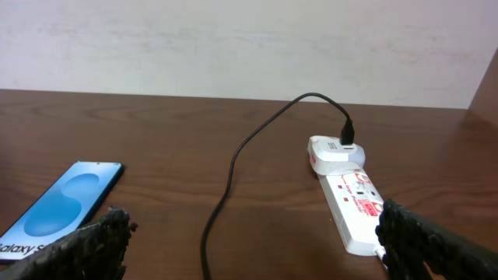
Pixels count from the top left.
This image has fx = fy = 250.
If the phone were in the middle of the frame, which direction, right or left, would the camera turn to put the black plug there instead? right
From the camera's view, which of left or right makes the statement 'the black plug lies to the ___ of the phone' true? right
